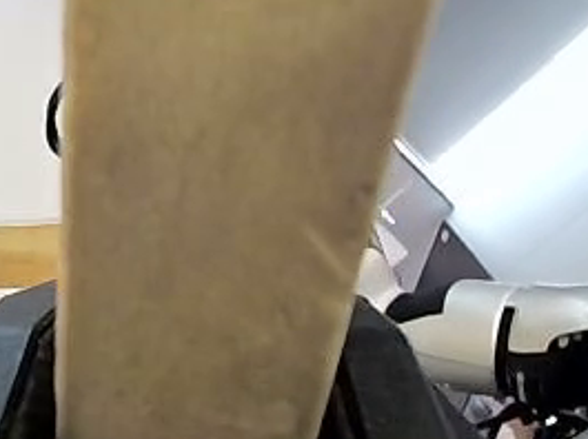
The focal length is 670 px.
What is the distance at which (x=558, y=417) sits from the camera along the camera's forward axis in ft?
1.356

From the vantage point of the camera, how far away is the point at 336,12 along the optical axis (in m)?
0.050

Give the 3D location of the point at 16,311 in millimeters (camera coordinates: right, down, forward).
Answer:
(-31, 10, 72)

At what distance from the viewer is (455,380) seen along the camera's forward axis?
448 mm

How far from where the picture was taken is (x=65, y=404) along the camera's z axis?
2.38 inches

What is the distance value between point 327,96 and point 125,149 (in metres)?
0.016

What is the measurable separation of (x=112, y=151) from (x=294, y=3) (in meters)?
0.018

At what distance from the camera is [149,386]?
6.0cm

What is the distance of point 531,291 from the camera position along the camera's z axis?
0.448 meters

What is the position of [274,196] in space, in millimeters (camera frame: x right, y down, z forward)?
(-2, -2, 55)

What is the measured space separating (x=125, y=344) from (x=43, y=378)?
0.014 meters

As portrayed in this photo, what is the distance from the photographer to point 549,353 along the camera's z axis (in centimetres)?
41.4

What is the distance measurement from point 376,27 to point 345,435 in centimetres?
3.6

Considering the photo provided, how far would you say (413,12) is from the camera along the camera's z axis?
0.050m

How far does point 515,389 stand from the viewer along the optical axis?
0.424 metres

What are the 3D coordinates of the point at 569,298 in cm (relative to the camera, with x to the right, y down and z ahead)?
(16.2, 4.8, 43.1)
